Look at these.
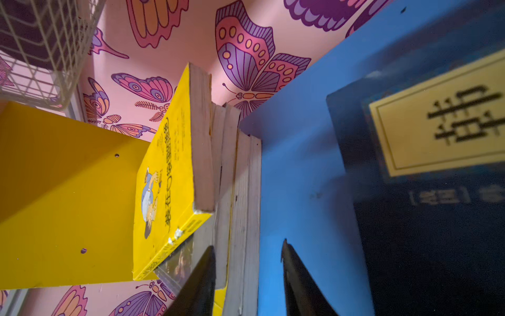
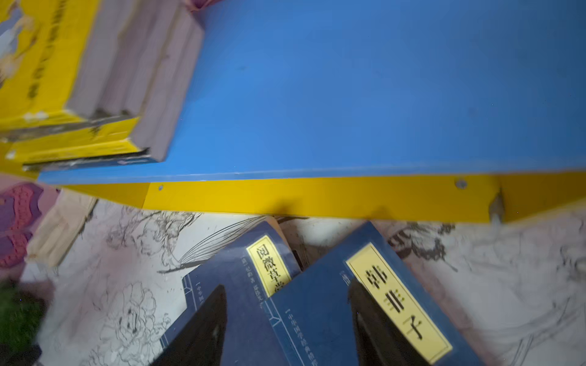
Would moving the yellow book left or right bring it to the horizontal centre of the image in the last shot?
right
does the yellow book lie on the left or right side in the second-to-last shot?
left
